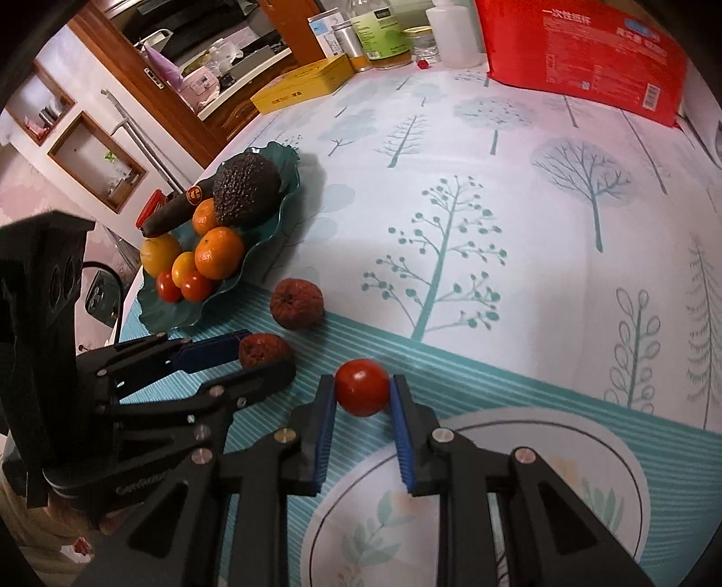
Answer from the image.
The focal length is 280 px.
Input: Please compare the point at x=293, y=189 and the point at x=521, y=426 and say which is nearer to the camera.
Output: point at x=521, y=426
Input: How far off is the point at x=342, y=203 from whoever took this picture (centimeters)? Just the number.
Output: 20.6
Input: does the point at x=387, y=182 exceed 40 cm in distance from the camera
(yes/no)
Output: No.
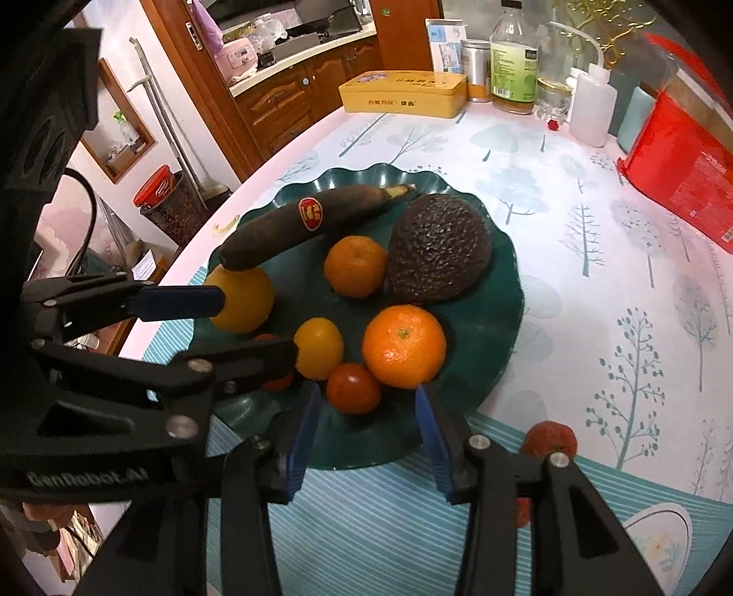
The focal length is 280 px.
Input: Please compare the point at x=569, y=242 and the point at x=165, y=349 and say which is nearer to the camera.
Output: point at x=569, y=242
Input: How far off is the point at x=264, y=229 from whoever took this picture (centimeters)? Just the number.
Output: 16.3
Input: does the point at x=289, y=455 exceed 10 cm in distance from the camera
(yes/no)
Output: No.
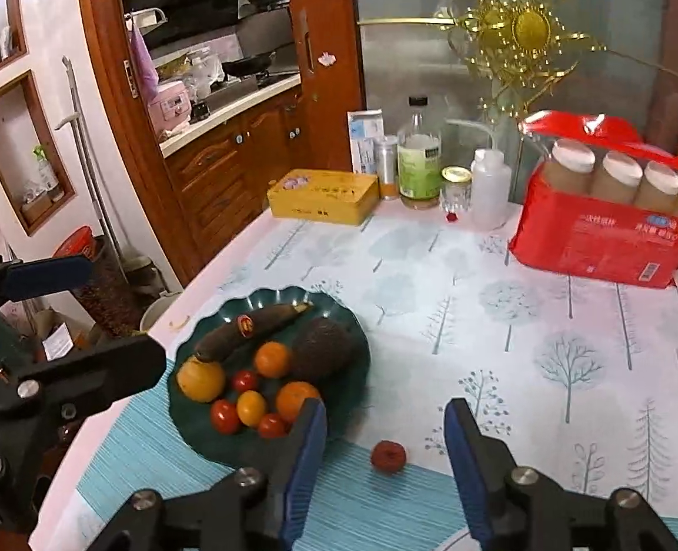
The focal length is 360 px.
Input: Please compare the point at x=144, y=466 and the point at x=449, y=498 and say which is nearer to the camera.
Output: point at x=449, y=498
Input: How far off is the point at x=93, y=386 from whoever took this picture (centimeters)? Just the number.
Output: 7.7
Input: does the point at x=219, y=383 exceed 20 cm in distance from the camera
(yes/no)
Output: Yes.
